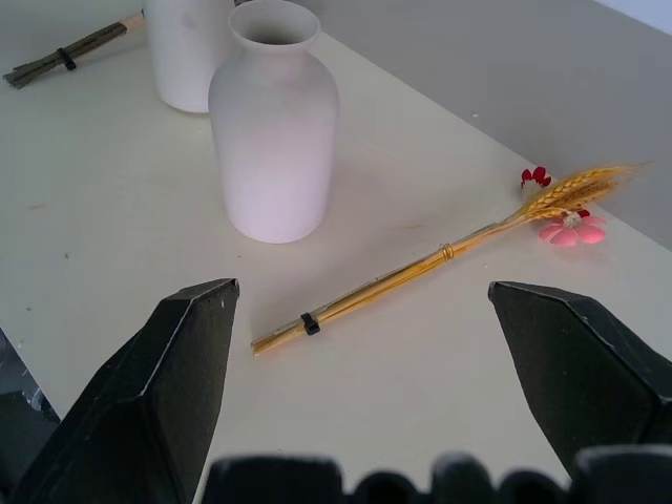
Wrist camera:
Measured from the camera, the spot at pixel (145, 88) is 0.384 meters away.
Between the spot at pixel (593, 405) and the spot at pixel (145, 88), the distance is 0.422 meters.
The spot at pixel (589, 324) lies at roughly 0.070 meters from the camera.
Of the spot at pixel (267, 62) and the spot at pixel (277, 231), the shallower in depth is the spot at pixel (267, 62).
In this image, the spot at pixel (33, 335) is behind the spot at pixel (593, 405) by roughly 0.176 meters.
